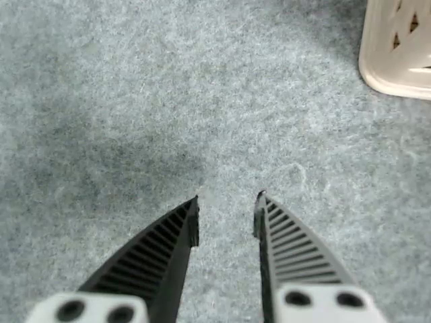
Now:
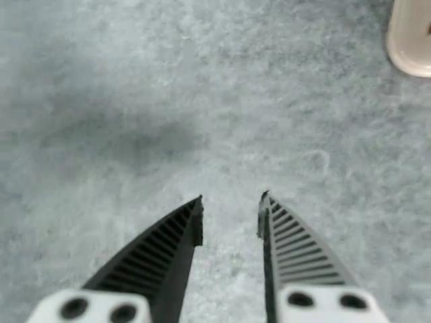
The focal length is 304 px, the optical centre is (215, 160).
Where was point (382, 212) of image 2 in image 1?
[361, 231]
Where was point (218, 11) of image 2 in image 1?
[201, 30]
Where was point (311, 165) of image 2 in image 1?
[287, 180]
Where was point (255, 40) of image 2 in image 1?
[234, 57]
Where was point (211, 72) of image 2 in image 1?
[191, 85]
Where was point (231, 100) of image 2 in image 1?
[210, 112]
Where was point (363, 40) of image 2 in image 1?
[337, 60]
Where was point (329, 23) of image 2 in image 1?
[304, 44]
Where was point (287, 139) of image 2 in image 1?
[263, 152]
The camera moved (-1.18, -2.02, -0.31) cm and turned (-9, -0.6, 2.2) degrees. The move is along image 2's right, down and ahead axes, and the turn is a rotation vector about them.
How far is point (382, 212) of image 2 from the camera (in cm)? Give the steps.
Match in image 1: (361, 231)
Lens distortion: small
Without the rotation = (361, 231) rotated by (9, 0.6, -2.2) degrees = (363, 177)
Shift in y = 177 - 212 = -35 px
Pixels from centre = 177 - 160 = 17 px
Depth = (focal length × move down - pixels from centre × move ahead) / shift = (304 × (-2.02) - 17 × (-0.31)) / (-35) = (-614.08 - (-5.27)) / (-35) = -608.81 / (-35) = 17.4 cm
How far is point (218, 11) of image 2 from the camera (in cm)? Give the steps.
Match in image 1: (201, 30)
Lens distortion: small
Without the rotation = (201, 30) rotated by (9, 0.6, -2.2) degrees = (197, -30)
Shift in y = -30 - 11 = -41 px
Pixels from centre = -30 - 160 = -190 px
Depth = (focal length × move down - pixels from centre × move ahead) / shift = (304 × (-2.02) - (-190) × (-0.31)) / (-41) = (-614.08 - 58.9) / (-41) = -672.98 / (-41) = 16.4 cm
